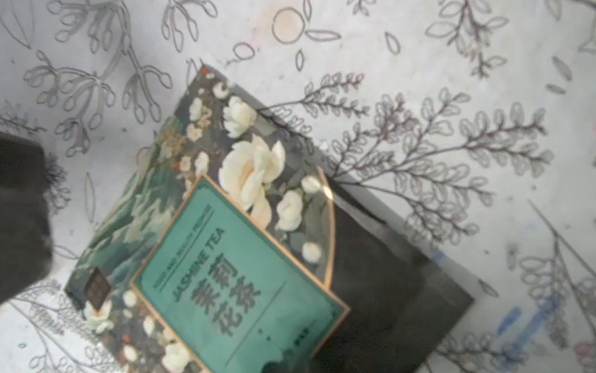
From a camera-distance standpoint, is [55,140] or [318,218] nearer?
[318,218]

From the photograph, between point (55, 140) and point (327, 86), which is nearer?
point (327, 86)

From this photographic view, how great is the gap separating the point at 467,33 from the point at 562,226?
0.150 feet

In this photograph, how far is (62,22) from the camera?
0.414 feet

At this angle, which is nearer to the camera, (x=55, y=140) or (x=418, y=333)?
(x=418, y=333)

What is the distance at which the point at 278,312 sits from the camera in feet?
0.353

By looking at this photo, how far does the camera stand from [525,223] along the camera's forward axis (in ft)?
0.310

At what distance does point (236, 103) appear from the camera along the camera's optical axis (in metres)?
0.108

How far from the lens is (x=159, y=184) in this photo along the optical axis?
0.117m

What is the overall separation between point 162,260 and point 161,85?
0.047 metres

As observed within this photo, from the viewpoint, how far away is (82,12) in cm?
12.4

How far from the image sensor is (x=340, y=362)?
0.104 meters

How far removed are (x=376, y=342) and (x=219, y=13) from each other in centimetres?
9.0

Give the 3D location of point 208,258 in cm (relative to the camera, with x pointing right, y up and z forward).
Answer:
(-2.4, -1.8, 11.2)

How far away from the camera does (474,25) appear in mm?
95

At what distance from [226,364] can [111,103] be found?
3.07 inches

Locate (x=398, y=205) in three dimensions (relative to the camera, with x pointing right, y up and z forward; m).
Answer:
(0.024, -0.004, 0.102)

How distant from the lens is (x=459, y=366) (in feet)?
0.328

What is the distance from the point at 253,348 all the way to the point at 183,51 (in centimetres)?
7.9

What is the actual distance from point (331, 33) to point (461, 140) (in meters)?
0.041

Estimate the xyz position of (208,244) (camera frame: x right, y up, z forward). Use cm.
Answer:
(-2.4, -1.4, 11.2)
